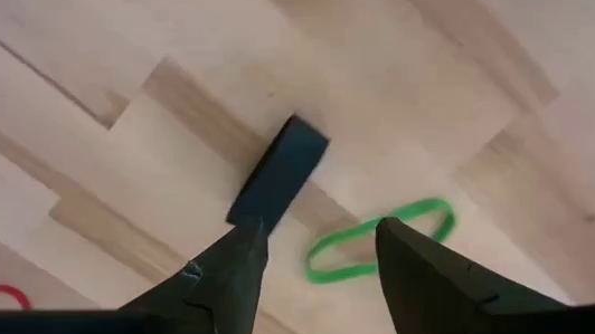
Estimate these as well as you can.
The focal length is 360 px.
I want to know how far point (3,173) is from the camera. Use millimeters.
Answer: 166
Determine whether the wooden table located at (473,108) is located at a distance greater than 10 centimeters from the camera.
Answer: Yes.
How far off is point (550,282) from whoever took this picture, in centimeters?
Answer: 18.4
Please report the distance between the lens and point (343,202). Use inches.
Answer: 6.7
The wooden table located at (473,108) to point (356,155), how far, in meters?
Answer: 0.053
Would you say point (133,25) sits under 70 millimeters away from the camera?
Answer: No.
